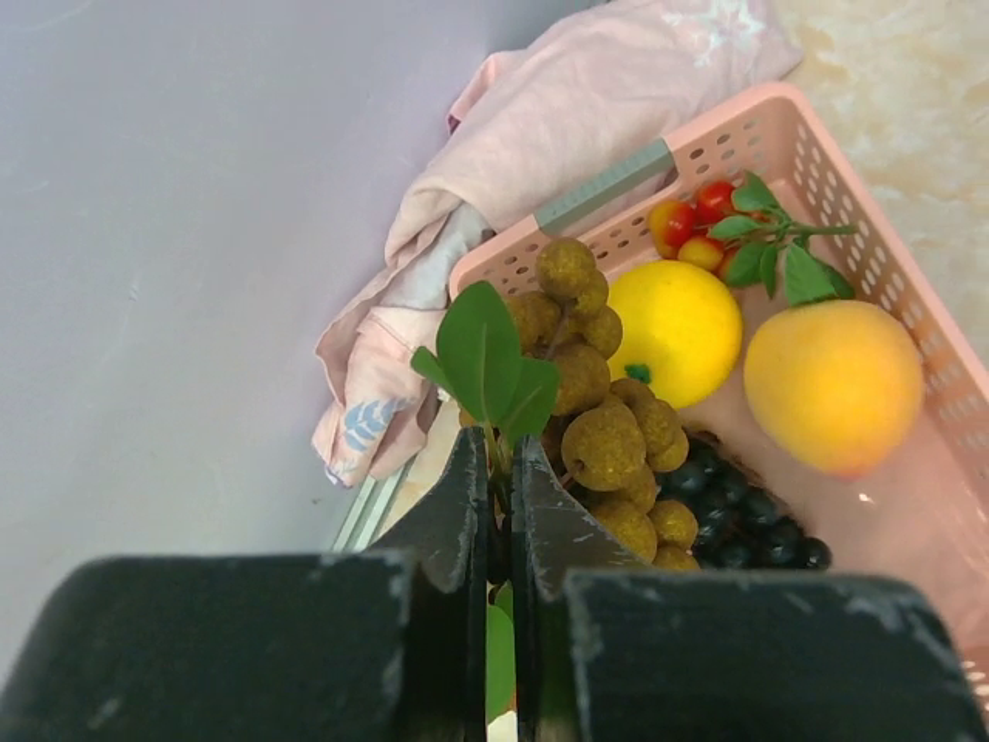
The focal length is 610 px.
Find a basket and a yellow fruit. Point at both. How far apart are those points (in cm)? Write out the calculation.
Basket: pixel (912, 521), depth ≈ 30.5 cm
Yellow fruit: pixel (832, 367), depth ≈ 26.1 cm
Gap in the image plane ≈ 10.3 cm
Depth gap = 30.5 − 26.1 = 4.4 cm
Straight-line distance = √(gap in the image plane² + depth gap²) = √(10.3² + 4.4²) = 11.2 cm
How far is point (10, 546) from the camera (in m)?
0.308
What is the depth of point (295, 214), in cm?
36.2
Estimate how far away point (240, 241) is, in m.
0.341
